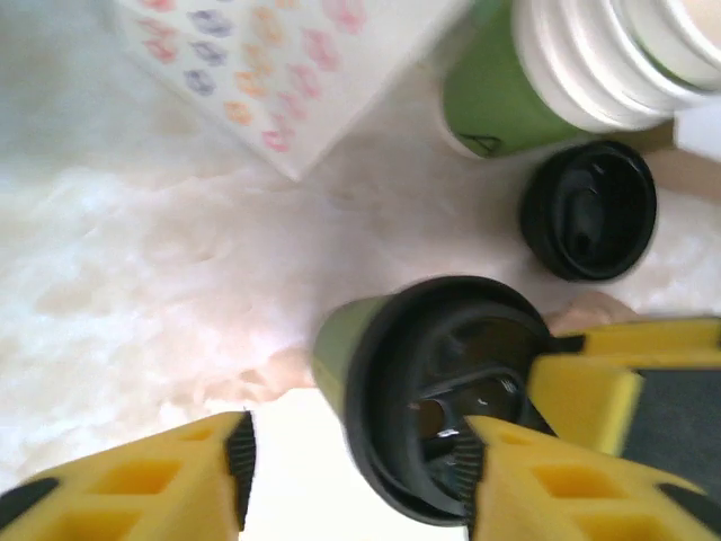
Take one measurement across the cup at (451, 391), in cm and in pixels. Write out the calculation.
Real size ≈ 8.0 cm
Edge pixels: (347, 441), (552, 343)
Apparent size = √((552 - 347)² + (441 - 343)²) = 227 px
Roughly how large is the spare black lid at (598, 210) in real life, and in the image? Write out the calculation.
Real size ≈ 8.9 cm
Edge pixels: (520, 230), (656, 197)
Apparent size = √((656 - 520)² + (230 - 197)²) = 140 px
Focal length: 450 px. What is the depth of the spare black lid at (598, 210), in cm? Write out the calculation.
Distance = focal length × real size / apparent size = 450 × 8.9 / 140 = 28.6 cm
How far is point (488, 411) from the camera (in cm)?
15.0
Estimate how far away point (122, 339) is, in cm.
22.4
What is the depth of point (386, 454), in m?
0.143
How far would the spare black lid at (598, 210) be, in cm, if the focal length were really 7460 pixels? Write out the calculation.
Distance = focal length × real size / apparent size = 7460 × 8.9 / 140 = 474.2 cm
